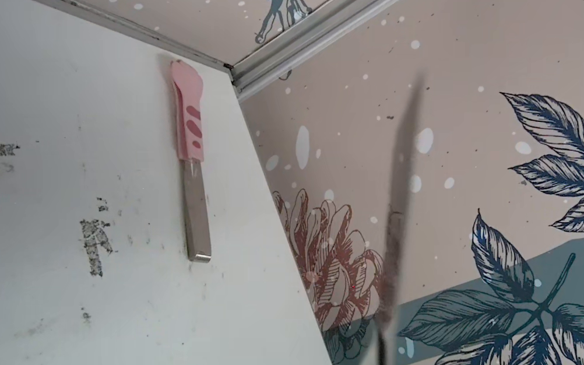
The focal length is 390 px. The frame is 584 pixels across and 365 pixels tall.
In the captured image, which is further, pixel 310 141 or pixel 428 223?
pixel 310 141

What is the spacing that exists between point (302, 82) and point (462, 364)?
0.483 m

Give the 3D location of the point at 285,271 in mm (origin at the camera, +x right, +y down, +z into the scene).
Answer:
(-5, 116, 555)

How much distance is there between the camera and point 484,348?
51.7 centimetres

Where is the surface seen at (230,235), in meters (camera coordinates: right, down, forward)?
(-0.070, 0.060, 0.495)

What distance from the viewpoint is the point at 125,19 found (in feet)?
1.714

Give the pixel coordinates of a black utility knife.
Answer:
(396, 227)

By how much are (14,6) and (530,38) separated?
0.562 metres

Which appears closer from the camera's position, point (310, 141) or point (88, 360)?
point (88, 360)

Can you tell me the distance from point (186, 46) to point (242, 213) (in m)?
0.250

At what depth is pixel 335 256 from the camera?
0.637 m

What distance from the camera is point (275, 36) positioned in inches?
25.83

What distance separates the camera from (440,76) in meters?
0.547

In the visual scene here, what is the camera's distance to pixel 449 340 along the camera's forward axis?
1.777ft

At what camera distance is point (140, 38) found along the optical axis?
518 mm

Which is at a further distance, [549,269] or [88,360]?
[549,269]

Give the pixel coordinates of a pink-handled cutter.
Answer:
[191, 143]

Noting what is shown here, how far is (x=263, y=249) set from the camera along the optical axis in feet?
1.766

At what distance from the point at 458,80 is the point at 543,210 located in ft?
0.672
